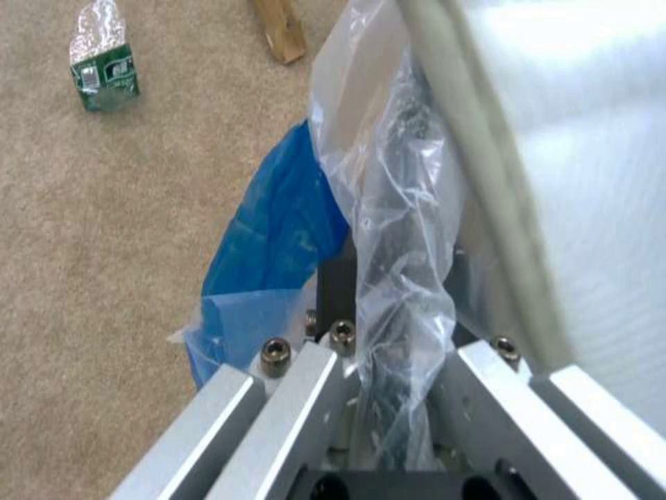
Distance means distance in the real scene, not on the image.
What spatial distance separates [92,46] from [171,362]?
35.8 centimetres

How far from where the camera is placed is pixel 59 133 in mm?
469

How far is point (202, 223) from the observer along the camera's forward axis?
46.3 cm

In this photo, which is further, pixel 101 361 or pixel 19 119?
pixel 19 119

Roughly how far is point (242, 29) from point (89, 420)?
0.490 meters

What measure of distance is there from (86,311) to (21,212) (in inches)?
5.42

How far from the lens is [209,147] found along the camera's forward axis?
50.0cm

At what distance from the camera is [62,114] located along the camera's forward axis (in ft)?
1.567

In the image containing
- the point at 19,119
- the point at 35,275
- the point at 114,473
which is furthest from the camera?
the point at 19,119

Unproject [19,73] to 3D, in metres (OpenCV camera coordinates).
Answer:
(-0.454, -0.196, 0.487)

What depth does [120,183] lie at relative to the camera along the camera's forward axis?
46.1 cm

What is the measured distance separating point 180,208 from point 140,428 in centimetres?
21.2

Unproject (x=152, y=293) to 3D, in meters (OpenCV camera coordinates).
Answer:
(-0.226, 0.038, 0.424)

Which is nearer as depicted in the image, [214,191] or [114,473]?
[114,473]

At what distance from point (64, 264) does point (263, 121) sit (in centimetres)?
30.2

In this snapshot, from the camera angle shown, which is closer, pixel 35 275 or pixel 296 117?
pixel 35 275

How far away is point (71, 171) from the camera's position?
1.491 feet

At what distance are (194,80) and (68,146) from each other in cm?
18.9

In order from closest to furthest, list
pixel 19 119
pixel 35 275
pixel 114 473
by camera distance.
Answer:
1. pixel 114 473
2. pixel 35 275
3. pixel 19 119

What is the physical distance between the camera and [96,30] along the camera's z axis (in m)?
0.483

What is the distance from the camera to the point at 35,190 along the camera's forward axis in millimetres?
439

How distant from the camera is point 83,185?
0.451m

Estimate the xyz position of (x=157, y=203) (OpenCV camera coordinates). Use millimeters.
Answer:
(-238, -51, 461)
